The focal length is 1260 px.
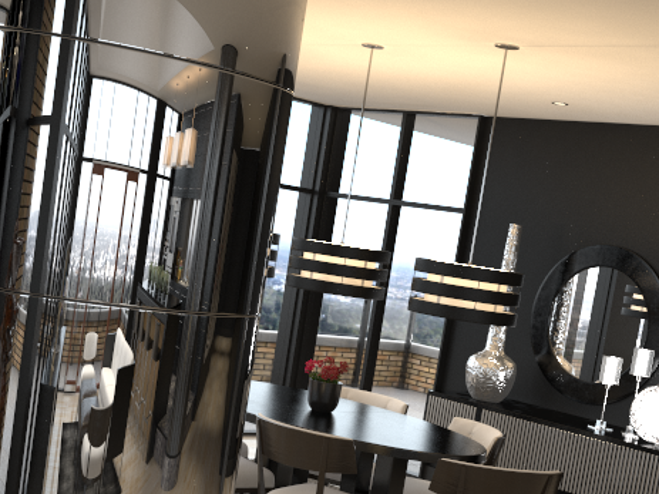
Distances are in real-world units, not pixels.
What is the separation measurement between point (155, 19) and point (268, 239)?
671 millimetres

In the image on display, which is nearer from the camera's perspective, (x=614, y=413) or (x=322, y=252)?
(x=322, y=252)

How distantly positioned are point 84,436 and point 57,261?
0.42 meters

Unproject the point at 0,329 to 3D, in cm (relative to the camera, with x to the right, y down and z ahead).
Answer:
(-77, 19, 292)

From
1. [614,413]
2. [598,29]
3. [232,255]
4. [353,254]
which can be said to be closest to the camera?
[232,255]

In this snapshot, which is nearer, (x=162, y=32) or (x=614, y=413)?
(x=162, y=32)

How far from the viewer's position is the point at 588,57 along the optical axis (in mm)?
6163

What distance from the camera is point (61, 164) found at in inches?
115

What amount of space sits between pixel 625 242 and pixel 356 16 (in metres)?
3.16

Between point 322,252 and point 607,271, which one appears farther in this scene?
point 607,271

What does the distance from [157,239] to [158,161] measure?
0.60 ft

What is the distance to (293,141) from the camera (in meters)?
10.2

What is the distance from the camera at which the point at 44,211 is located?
2.92 meters

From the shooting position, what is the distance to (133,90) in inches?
117

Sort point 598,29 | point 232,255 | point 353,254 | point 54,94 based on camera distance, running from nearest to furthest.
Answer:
point 54,94 → point 232,255 → point 598,29 → point 353,254

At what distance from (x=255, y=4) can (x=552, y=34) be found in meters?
2.85

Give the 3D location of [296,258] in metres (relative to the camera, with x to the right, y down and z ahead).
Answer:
(-0.17, 0.06, 6.70)

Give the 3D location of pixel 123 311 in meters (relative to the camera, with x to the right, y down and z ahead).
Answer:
(-0.49, 0.15, 2.99)

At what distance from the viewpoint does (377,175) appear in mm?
10017

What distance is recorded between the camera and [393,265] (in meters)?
9.80

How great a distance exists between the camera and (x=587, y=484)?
25.1ft

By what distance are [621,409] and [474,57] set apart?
111 inches

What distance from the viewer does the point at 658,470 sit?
7.33 meters
